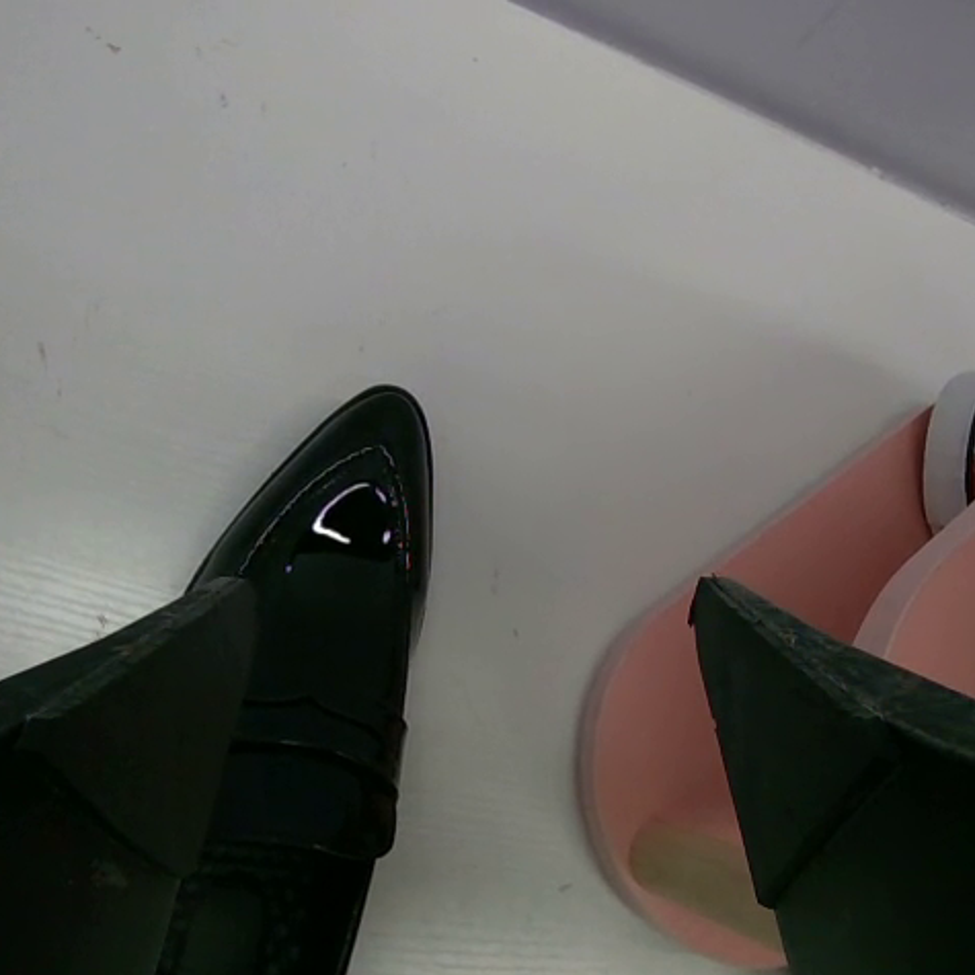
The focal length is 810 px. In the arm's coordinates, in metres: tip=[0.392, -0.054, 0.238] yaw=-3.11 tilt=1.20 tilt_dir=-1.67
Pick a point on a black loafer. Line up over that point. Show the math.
Black loafer: at (327, 542)
Where the gripper would land: (349, 662)
Offset right in the image ≈ -0.010 m
Offset up in the image ≈ 0.044 m
Image right, in the arm's axes = (cos(yaw), sin(yaw)) = (cos(-3.11), sin(-3.11)) = (-1.000, -0.032)
Image up, in the arm's axes = (-sin(yaw), cos(yaw)) = (0.032, -1.000)
Move = offset right × image right + offset up × image up = -0.010 × (-1.000, -0.032) + 0.044 × (0.032, -1.000) = (0.011, -0.044) m
Goal = tip + move = (0.392, -0.054) + (0.011, -0.044) = (0.403, -0.098) m
Length of the move = √(0.011² + (-0.044)²) = 0.045 m
Lined up before the move (within 0.02 m)? 0.045 ≥ 0.02, so no
